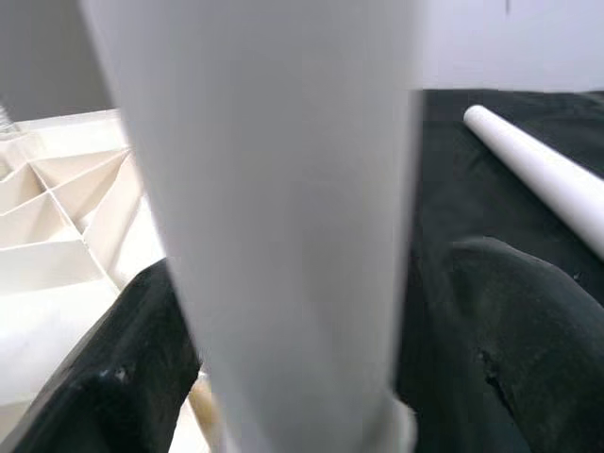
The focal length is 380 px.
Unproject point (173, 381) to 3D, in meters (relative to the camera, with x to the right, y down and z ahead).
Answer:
(-0.022, 0.028, 0.066)

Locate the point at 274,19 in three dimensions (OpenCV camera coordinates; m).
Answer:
(-0.003, -0.019, 0.037)

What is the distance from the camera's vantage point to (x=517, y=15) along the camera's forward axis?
415mm

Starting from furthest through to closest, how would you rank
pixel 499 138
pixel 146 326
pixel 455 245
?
pixel 499 138 → pixel 455 245 → pixel 146 326

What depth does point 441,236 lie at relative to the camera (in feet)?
0.707

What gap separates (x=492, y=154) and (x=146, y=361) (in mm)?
316

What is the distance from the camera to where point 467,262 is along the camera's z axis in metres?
0.082

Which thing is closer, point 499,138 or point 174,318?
point 174,318

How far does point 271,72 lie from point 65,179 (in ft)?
1.147

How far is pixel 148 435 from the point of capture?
6.0 centimetres

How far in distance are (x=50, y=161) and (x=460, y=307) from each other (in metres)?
0.364

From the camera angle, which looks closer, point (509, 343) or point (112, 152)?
point (509, 343)

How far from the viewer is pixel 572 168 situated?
0.237 m

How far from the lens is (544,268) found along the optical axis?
2.73 inches

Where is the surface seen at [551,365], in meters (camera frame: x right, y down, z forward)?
(0.040, 0.024, 0.061)

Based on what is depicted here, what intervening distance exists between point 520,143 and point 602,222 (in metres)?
0.096

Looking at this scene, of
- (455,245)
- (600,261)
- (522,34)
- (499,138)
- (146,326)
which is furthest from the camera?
(522,34)

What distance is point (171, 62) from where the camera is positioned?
0.042m

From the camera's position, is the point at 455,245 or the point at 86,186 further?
the point at 86,186

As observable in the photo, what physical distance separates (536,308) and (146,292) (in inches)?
2.68

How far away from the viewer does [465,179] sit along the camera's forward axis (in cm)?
27.2

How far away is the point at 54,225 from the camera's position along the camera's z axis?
0.904 feet

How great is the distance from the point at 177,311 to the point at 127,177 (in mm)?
273
